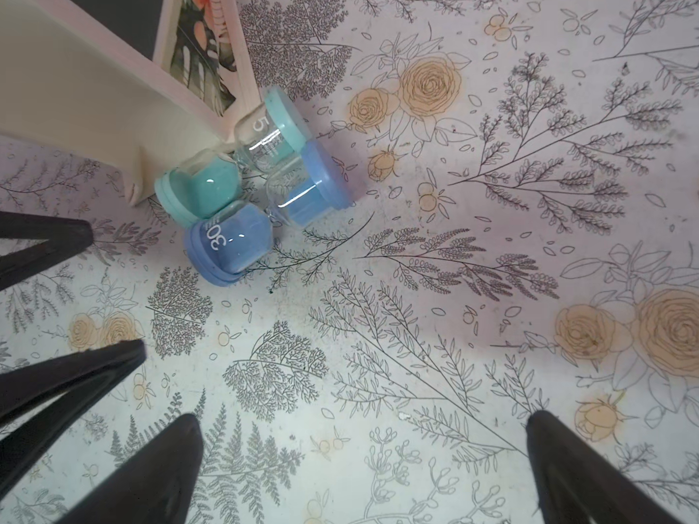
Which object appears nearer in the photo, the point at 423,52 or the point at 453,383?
the point at 453,383

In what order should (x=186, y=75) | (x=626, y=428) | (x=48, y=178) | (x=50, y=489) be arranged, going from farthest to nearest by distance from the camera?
1. (x=48, y=178)
2. (x=50, y=489)
3. (x=186, y=75)
4. (x=626, y=428)

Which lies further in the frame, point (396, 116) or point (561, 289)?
point (396, 116)

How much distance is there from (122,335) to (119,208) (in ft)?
0.33

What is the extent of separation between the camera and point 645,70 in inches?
6.74

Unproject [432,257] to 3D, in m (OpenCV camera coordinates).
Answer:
(0.051, -0.003, 0.198)

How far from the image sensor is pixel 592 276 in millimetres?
171

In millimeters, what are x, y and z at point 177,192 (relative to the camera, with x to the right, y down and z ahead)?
(-112, -42, 219)

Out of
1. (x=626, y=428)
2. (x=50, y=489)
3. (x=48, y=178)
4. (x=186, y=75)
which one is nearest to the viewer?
(x=626, y=428)

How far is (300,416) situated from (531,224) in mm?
177

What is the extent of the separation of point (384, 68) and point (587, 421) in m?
0.23

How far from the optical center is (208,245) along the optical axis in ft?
0.66

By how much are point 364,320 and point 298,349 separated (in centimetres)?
4.9

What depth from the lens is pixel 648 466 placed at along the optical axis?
156 mm

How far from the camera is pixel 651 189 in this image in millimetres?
166

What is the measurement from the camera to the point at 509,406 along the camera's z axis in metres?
0.18

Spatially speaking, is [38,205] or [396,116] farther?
[38,205]

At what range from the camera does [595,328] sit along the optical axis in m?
0.17

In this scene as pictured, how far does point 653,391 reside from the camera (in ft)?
0.52

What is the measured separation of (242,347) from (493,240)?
0.581 ft

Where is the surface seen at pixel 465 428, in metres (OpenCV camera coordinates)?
(0.064, 0.086, 0.184)

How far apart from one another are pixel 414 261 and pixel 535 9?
163 millimetres

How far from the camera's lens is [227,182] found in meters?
0.23
